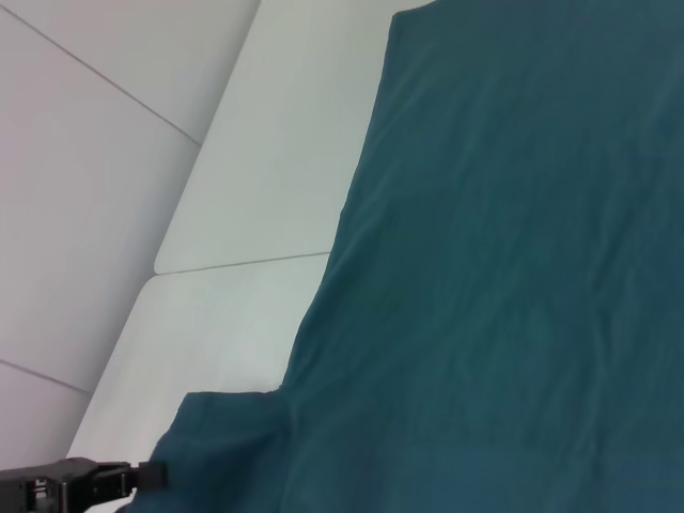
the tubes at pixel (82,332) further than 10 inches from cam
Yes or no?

I can't see the tubes here.

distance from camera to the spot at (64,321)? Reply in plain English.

Looking through the camera, the spot at (64,321) is about 32.3 inches away.

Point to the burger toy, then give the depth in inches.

There isn't a burger toy in this view.

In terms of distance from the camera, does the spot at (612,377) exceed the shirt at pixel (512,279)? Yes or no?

No.

